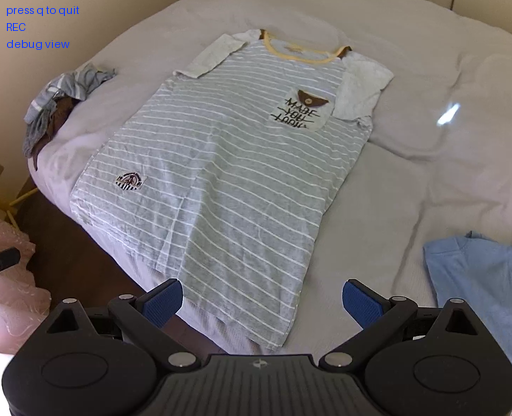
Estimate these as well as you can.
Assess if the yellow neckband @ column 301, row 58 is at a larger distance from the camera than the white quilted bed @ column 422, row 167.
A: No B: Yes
B: Yes
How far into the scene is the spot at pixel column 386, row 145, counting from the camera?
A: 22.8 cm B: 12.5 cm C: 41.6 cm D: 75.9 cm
C: 41.6 cm
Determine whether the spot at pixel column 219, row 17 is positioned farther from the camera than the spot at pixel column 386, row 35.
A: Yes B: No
A: Yes
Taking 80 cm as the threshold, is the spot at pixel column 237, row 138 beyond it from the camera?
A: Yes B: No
B: No
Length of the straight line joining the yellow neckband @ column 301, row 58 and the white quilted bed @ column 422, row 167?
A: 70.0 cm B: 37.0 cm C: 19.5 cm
B: 37.0 cm
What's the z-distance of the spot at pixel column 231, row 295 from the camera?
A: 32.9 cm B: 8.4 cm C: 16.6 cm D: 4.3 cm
A: 32.9 cm
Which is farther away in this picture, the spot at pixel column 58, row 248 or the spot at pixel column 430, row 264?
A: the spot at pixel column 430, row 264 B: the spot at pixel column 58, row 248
B: the spot at pixel column 58, row 248
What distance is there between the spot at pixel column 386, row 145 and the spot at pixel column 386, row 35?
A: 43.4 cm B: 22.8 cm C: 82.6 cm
A: 43.4 cm
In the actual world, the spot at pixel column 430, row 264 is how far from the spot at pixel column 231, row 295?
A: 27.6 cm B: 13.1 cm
A: 27.6 cm
